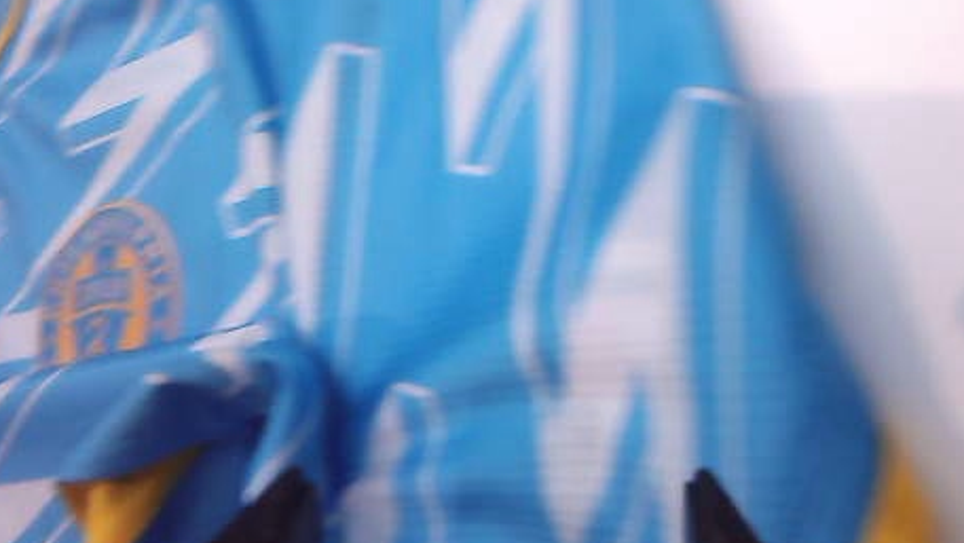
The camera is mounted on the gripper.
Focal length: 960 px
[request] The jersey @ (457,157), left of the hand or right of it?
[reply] left
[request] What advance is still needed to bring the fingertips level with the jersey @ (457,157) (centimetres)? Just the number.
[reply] 13.2
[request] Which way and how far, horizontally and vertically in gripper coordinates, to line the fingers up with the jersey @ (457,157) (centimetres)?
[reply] left 2.7 and down 4.5
